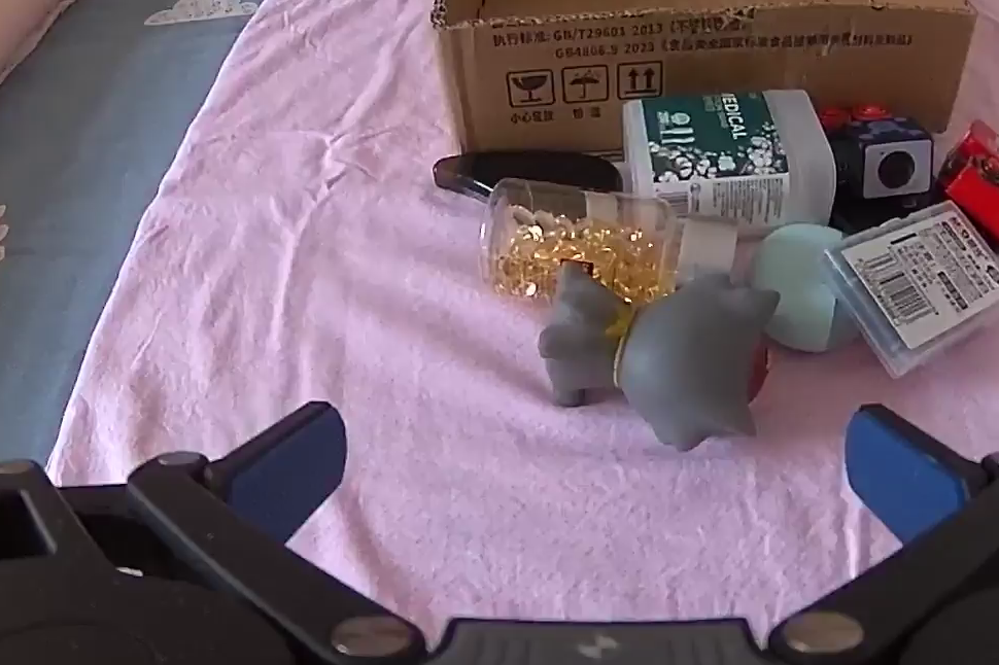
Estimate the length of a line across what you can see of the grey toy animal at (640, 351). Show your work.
Real size ≈ 6.9 cm
Endpoints: (541, 333), (753, 372)
Size in the image = √((753 − 541)² + (372 − 333)²) = 216 px
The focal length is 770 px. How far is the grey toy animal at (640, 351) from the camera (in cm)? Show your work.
Depth = focal length × real size ÷ size in the image = 770 × 6.9 ÷ 216 = 24.6 cm
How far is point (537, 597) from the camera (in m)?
0.216
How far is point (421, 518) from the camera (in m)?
0.236
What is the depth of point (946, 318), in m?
0.266
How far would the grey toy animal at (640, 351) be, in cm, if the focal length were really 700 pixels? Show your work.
Depth = focal length × real size ÷ size in the image = 700 × 6.9 ÷ 216 = 22.4 cm
